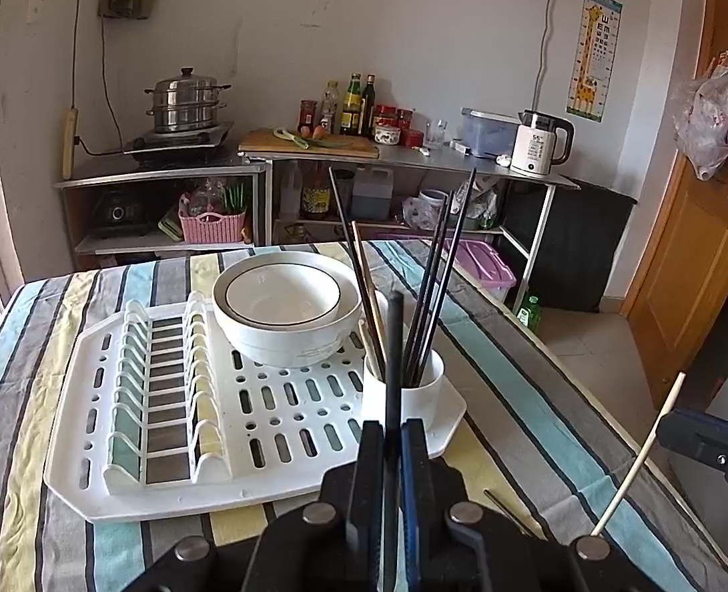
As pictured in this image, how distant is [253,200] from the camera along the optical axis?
1.246 m

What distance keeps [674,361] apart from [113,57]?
2620mm

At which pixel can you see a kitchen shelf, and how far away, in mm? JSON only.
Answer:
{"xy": [396, 153], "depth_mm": 1359}

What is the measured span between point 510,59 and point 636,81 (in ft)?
2.517

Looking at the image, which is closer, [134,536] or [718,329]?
[134,536]

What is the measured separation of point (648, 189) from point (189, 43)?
2.199 metres

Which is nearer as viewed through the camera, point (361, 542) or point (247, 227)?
point (361, 542)

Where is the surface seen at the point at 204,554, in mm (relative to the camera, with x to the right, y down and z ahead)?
(-31, 48, 62)

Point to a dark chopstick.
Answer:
[506, 510]

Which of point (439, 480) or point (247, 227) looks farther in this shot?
point (247, 227)

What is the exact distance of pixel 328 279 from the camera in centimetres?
44.0

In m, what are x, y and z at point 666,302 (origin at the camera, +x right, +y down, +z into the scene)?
(1.404, 0.002, 1.535)

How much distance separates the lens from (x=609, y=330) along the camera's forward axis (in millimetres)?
1864

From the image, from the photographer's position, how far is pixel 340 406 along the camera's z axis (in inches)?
14.91

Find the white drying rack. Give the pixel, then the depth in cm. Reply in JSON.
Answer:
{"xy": [289, 420], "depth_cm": 35.7}

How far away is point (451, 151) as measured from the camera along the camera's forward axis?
1.535 meters

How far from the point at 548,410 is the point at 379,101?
148.4cm

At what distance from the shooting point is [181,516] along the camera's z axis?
0.263 metres

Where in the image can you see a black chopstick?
(394,360)

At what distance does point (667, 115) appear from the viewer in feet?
4.733

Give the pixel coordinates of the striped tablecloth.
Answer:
[29,534]

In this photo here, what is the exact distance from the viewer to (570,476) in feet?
1.068

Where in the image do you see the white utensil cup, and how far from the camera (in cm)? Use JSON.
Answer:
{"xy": [419, 396], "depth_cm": 32.1}
